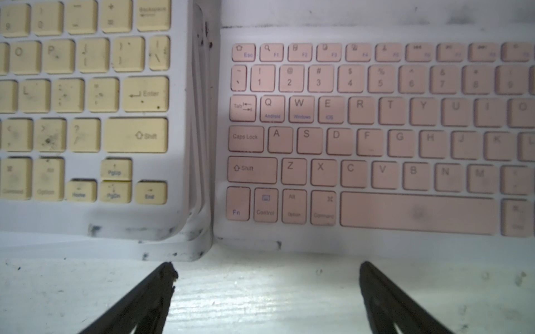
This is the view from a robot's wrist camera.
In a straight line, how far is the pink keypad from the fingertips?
Approx. 9.3 centimeters
